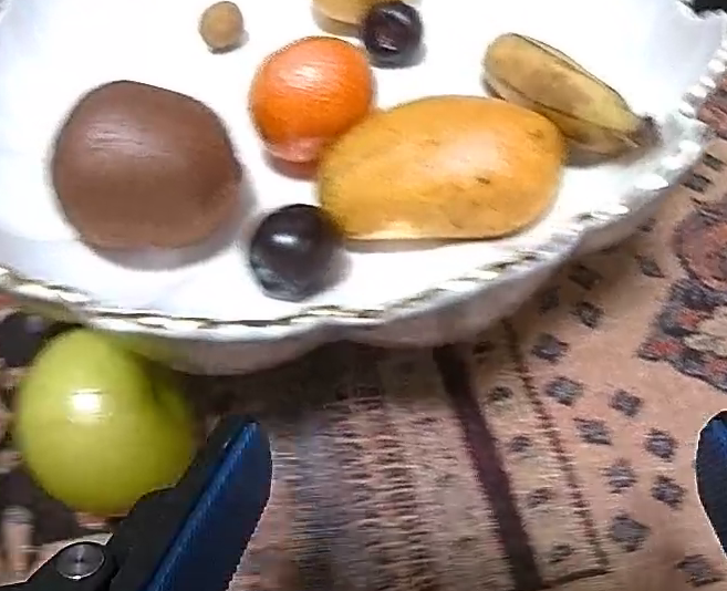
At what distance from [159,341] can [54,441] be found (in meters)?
0.047

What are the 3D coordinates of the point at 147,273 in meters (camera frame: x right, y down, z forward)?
(-0.069, -0.006, 0.210)

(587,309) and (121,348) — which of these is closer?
(121,348)

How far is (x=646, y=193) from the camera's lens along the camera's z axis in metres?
0.143

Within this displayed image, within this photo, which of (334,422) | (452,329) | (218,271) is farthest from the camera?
(218,271)

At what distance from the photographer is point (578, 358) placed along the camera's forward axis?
191 mm

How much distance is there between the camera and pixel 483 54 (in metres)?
0.250

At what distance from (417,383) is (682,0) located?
159 millimetres

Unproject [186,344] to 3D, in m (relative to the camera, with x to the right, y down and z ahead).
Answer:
(-0.035, 0.010, 0.133)

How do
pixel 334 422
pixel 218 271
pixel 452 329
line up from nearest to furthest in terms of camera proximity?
pixel 452 329 < pixel 334 422 < pixel 218 271

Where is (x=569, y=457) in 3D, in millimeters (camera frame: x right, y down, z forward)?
(54, 44, 173)

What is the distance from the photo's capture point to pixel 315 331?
141 millimetres

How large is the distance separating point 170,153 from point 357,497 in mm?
108

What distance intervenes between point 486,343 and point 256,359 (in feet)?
0.253

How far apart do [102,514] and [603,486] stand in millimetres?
129

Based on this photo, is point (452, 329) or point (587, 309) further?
point (587, 309)

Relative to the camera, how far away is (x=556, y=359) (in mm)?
192

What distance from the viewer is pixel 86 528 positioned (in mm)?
171

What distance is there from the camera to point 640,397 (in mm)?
181

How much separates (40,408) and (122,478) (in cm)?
2.6

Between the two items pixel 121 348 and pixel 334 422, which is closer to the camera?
pixel 121 348

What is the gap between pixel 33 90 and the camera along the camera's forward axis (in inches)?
9.39

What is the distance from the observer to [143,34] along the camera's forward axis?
0.916 feet
